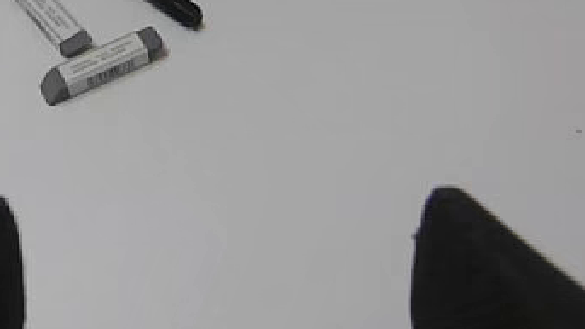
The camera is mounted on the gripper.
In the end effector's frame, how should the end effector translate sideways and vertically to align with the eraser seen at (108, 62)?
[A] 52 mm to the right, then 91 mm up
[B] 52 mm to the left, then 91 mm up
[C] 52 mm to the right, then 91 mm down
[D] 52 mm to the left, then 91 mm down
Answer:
D
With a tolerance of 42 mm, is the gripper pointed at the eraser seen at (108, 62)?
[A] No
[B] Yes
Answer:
A
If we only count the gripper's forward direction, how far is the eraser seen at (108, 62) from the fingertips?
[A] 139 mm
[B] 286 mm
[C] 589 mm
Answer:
B
